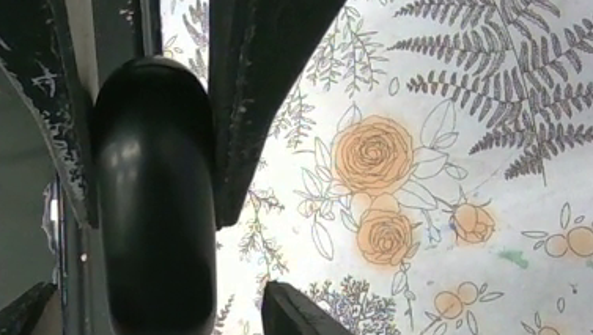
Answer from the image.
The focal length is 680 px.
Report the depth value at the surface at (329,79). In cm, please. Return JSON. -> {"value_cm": 36.8}
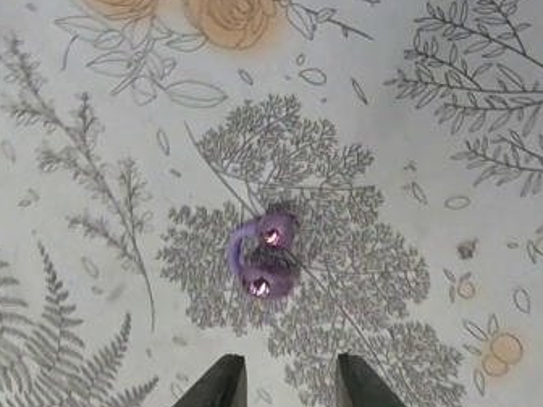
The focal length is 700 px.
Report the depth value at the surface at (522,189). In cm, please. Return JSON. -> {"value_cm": 21.3}
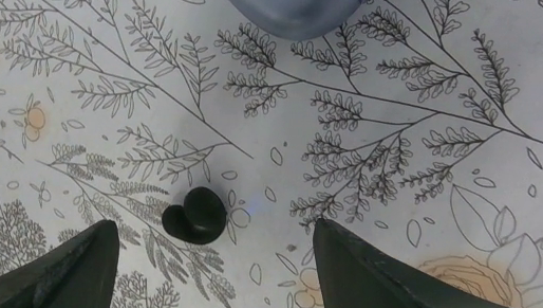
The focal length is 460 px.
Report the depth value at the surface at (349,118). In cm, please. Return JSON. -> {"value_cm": 16.9}
